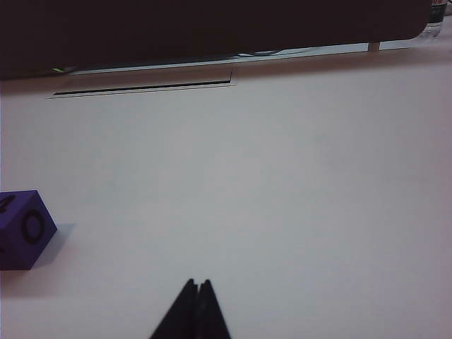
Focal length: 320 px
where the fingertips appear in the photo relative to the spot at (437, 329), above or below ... above
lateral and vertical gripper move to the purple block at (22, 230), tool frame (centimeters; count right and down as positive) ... (-17.2, 10.8)
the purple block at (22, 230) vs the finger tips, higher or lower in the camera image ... higher
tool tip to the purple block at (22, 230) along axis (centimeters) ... 14.2
